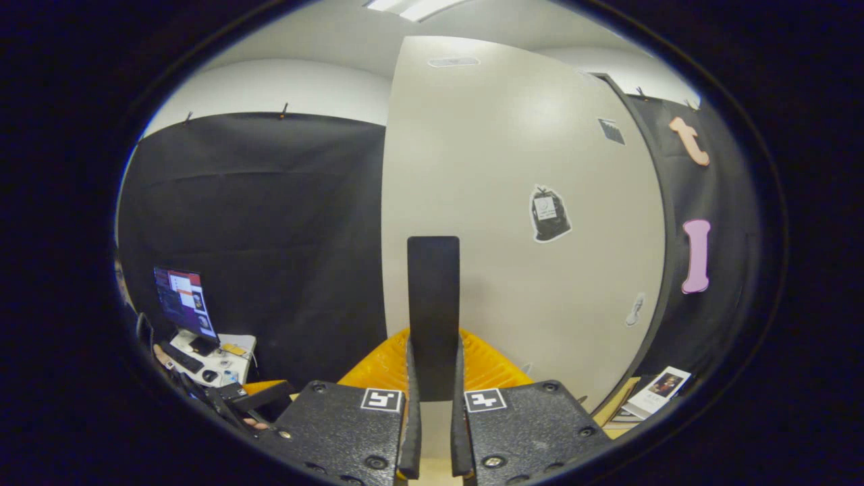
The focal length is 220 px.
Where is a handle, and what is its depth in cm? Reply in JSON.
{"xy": [433, 304], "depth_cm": 11.9}
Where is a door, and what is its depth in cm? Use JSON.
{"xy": [514, 168], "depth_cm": 16.6}
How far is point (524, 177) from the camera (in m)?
0.17
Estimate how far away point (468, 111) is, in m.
0.17
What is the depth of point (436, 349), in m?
0.12
